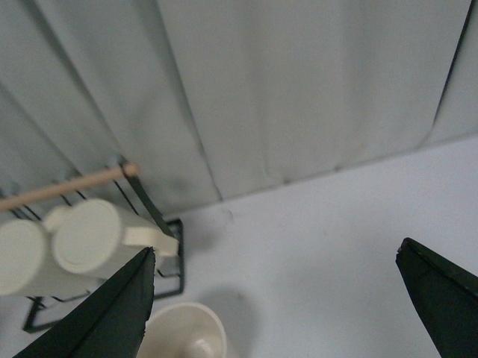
Question for the scene: gripper goes 0.08 meters ahead in its facing direction — is the cup at pixel [100, 235] still beyond it?
Answer:
yes
how far left or right do the fingers have to go to be in line with the cup at pixel [100, 235]
In m, please. Positive means right.
Answer:
-0.154
